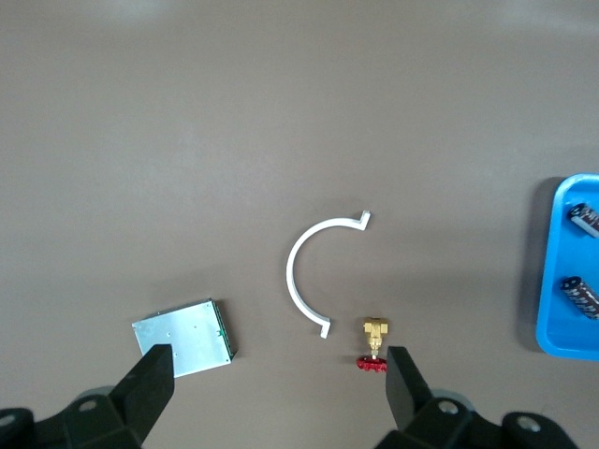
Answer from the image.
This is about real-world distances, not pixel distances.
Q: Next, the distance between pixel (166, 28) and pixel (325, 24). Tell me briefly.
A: The distance of pixel (166, 28) from pixel (325, 24) is about 23.8 cm.
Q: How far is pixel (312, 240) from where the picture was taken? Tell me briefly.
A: The camera sees pixel (312, 240) at a depth of 55.4 cm.
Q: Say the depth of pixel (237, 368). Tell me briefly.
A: By my estimate, pixel (237, 368) is 57.7 cm from the camera.
